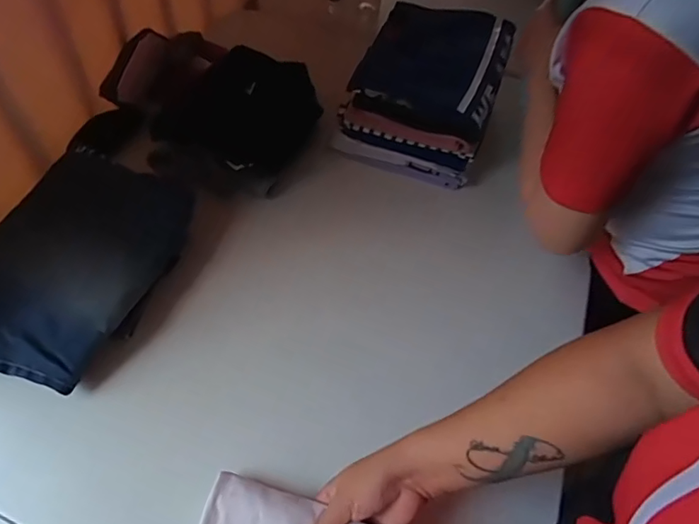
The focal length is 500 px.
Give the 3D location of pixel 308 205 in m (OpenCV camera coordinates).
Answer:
(-0.064, -0.085, 0.747)

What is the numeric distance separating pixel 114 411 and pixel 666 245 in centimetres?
64.2

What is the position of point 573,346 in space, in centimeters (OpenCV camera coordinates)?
(17.0, 6.5, 40.1)

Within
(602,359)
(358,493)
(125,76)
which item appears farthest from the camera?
(125,76)

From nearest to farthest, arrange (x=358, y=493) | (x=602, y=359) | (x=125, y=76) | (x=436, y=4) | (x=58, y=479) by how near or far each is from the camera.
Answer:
(x=602, y=359)
(x=358, y=493)
(x=58, y=479)
(x=125, y=76)
(x=436, y=4)

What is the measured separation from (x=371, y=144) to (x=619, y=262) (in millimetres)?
363

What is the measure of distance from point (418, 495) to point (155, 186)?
1.590ft

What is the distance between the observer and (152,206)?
25.19 inches

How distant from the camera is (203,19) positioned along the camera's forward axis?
1004mm

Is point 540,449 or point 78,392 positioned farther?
point 78,392

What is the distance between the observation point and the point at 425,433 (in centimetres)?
45.2

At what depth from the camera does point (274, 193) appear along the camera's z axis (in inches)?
28.90

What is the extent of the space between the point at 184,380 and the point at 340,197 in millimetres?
343

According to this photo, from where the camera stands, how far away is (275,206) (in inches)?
28.73

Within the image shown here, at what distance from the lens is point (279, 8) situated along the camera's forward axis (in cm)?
100.3

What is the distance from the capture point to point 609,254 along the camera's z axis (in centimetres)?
63.6

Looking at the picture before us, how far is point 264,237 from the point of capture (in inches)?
28.51

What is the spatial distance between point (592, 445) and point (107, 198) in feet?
1.88

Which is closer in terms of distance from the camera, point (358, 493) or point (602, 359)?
point (602, 359)

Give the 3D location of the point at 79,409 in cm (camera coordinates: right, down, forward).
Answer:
(-30.4, 16.5, 54.7)

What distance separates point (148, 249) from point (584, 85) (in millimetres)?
491

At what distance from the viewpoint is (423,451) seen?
44.6cm

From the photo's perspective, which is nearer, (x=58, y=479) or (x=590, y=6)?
(x=590, y=6)
